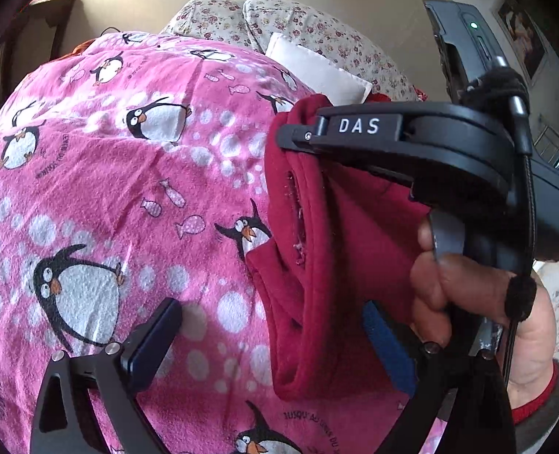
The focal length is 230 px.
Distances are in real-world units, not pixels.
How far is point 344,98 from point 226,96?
2.135 ft

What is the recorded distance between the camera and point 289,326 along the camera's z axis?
0.391 feet

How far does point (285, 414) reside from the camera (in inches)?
3.69

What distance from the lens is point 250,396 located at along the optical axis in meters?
0.095

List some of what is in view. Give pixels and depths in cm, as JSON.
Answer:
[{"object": "dark red garment", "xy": [322, 267], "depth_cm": 10.2}, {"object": "pink penguin blanket", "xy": [128, 194], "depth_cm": 10.9}]

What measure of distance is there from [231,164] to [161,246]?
0.086 m

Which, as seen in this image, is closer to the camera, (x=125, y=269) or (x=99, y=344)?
(x=99, y=344)

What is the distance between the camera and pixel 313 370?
0.087 meters

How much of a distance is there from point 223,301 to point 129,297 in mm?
52

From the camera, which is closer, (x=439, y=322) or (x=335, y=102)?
(x=439, y=322)

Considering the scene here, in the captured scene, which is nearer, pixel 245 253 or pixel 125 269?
pixel 125 269

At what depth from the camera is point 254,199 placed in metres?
0.172

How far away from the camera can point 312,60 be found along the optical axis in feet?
1.986

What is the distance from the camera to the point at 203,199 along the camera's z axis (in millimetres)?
145

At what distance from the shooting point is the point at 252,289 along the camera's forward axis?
134mm

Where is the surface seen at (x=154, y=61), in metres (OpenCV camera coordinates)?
(-0.118, -0.162, 0.148)

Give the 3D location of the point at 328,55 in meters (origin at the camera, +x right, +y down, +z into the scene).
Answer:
(0.192, -0.658, 0.661)
